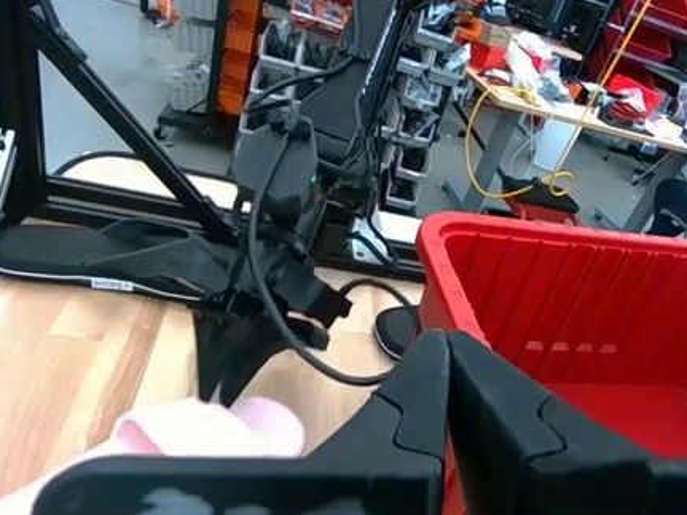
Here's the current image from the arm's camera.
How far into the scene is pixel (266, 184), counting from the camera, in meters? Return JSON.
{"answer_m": 0.392}
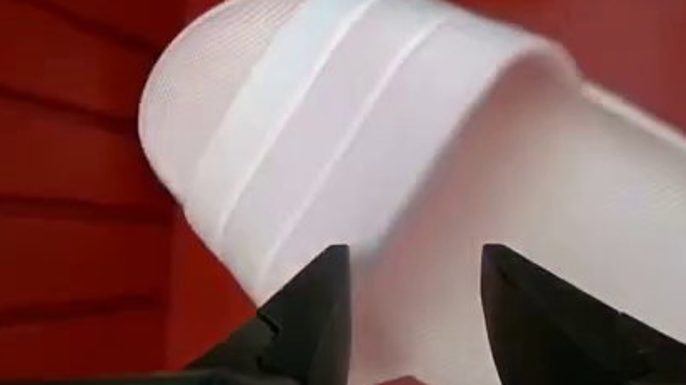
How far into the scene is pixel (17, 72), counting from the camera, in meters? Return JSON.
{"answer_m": 0.173}
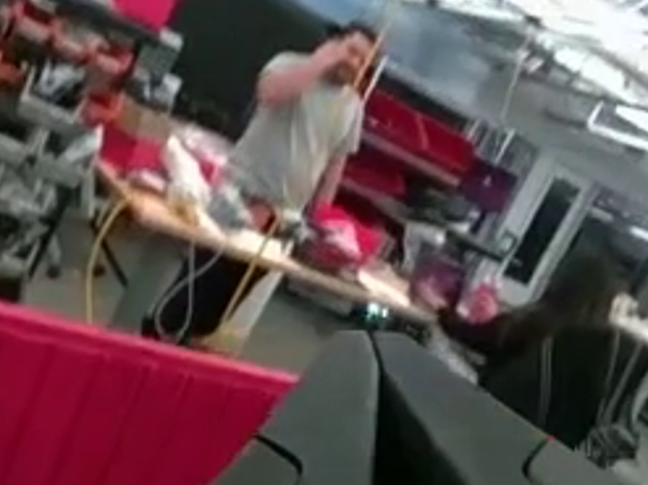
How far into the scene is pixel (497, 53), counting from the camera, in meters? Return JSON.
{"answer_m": 5.576}
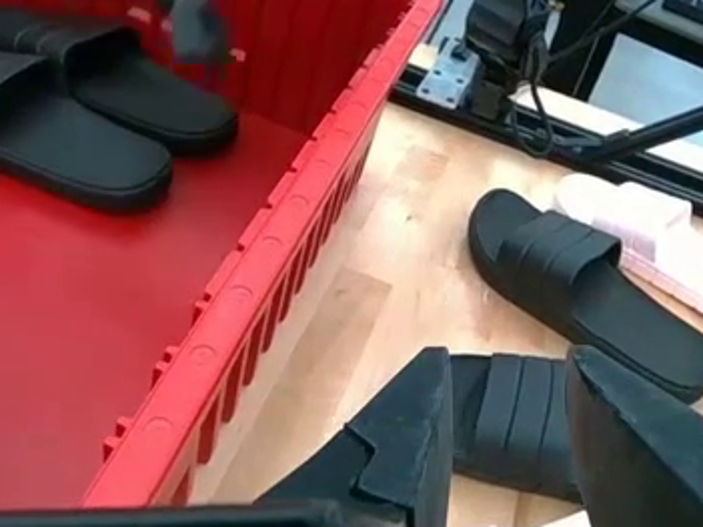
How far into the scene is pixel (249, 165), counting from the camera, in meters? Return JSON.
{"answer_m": 0.623}
